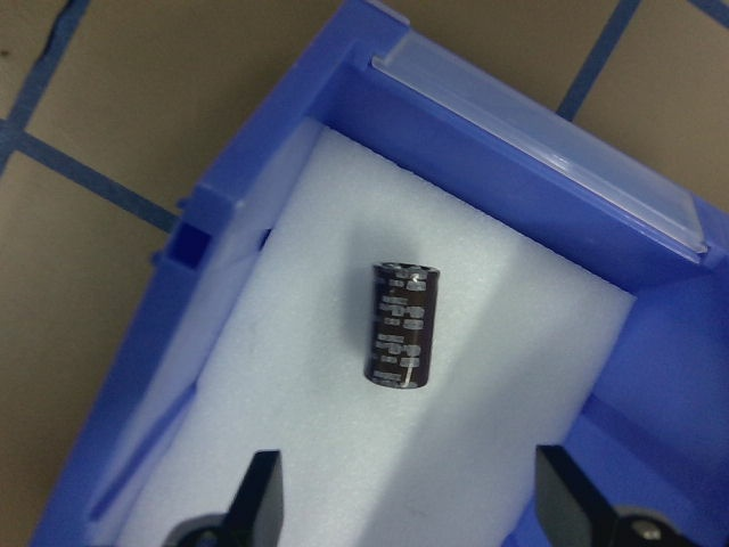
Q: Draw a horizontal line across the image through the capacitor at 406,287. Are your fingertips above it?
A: no
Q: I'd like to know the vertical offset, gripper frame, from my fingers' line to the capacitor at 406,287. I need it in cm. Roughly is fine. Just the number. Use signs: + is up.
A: 4
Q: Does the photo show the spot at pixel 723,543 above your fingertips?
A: no
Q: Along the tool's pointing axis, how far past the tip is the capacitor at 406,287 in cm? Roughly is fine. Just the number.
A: 9
